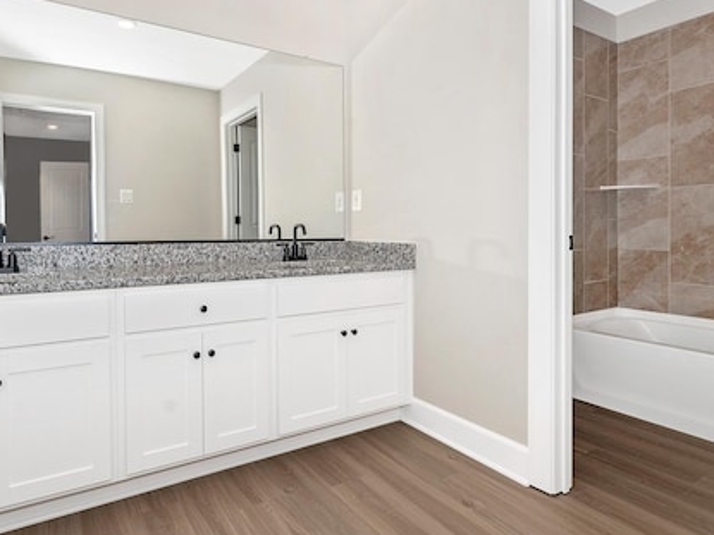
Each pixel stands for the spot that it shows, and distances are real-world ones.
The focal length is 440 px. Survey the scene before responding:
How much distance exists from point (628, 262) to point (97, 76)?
12.2ft

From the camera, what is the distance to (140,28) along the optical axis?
1.91 m

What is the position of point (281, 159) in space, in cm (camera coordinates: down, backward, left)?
(-64, -249, 46)

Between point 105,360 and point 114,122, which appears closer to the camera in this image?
point 105,360

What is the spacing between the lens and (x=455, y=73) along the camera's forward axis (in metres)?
2.11

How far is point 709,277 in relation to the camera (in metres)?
3.25

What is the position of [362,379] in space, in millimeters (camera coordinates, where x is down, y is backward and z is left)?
(548, -2264, 1)

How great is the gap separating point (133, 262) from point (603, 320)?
3.17m

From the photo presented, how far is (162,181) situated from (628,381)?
273 cm

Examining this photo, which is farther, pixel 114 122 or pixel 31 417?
pixel 114 122

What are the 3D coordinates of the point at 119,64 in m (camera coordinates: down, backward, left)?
(-0.98, -1.89, 1.15)

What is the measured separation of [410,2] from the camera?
7.51ft

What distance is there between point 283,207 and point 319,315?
759 millimetres

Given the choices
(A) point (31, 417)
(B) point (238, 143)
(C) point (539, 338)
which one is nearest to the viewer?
(A) point (31, 417)

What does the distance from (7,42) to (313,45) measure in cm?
161

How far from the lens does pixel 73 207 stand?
5.84 feet

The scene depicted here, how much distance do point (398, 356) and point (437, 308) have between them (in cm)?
34

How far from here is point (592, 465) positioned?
2.14 m

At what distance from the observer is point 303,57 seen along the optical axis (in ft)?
8.26

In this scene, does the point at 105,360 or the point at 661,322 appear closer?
the point at 105,360

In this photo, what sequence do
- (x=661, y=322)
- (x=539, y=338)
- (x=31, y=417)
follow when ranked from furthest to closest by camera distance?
1. (x=661, y=322)
2. (x=539, y=338)
3. (x=31, y=417)

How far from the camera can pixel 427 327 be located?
93.8 inches

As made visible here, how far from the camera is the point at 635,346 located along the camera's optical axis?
8.85ft
